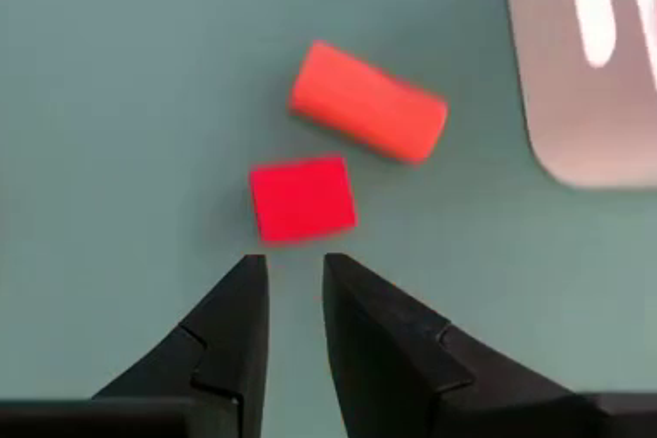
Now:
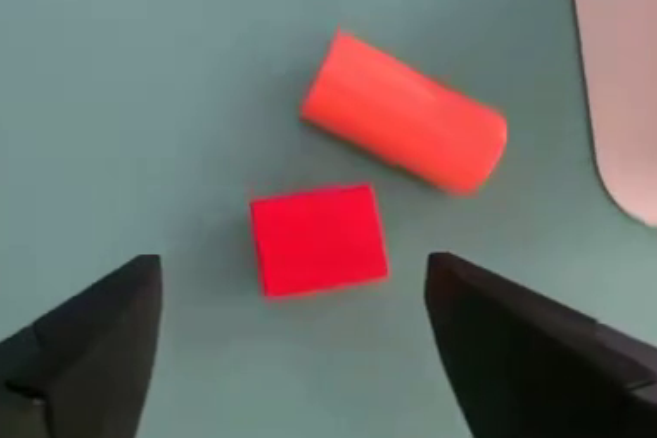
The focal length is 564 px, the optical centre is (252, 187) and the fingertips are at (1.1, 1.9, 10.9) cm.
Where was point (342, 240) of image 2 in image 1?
[320, 200]
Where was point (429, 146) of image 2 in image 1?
[385, 125]
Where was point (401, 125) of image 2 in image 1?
[363, 110]
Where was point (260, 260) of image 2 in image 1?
[257, 216]
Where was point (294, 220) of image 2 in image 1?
[283, 183]
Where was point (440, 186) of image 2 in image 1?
[396, 157]
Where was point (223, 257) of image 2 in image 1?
[231, 213]
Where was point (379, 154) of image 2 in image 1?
[349, 134]
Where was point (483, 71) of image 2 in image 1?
[434, 69]
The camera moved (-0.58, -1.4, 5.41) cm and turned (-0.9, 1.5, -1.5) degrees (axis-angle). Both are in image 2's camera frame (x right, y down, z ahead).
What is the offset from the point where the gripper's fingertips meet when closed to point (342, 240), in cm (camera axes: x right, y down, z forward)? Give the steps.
Match in image 1: (320, 200)
Lens distortion: small
With the camera's turn undone = (320, 200) rotated by (0.9, -1.5, 1.5) degrees = (305, 193)
Disparity in y = 193 − 240 = -47 px
Pixels from centre = 193 − 187 = 6 px
Depth = (focal length × move down − pixels from centre × move ahead) ÷ disparity = (564 × (-1.4) − 6 × 5.41) ÷ (-47) = (-789.6 − 32.46) ÷ (-47) = -822.06 ÷ (-47) = 17.5 cm
Right of the camera = (x − centre x) × depth ÷ focal length = (342 − 252) × 17.5 ÷ 564 = 2.8 cm
Down from the camera = (y − centre y) × depth ÷ focal length = (240 − 187) × 17.5 ÷ 564 = 1.6 cm
Offset = (right, down, depth) − fingertips = (2.8, 1.6, 17.5) − (1.1, 1.9, 10.9) = (1.7, -0.3, 6.6) cm
Would closing now pinch that exact spot? no
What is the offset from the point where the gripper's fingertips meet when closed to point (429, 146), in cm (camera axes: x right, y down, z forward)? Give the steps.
Match in image 1: (385, 125)
Lens distortion: small
With the camera's turn undone = (385, 125) rotated by (0.9, -1.5, 1.5) degrees = (371, 120)
Disparity in x = 371 − 429 = -58 px
Pixels from centre = 371 − 252 = 119 px
Depth = (focal length × move right − pixels from centre × move ahead) ÷ disparity = (564 × (-0.58) − 119 × 5.41) ÷ (-58) = (-327.12 − 643.79) ÷ (-58) = -970.91 ÷ (-58) = 16.7 cm
Right of the camera = (x − centre x) × depth ÷ focal length = (429 − 252) × 16.7 ÷ 564 = 5.2 cm
Down from the camera = (y − centre y) × depth ÷ focal length = (146 − 187) × 16.7 ÷ 564 = -1.2 cm
Offset = (right, down, depth) − fingertips = (5.2, -1.2, 16.7) − (1.1, 1.9, 10.9) = (4.1, -3.1, 5.8) cm
Would closing now pinch that exact spot? no
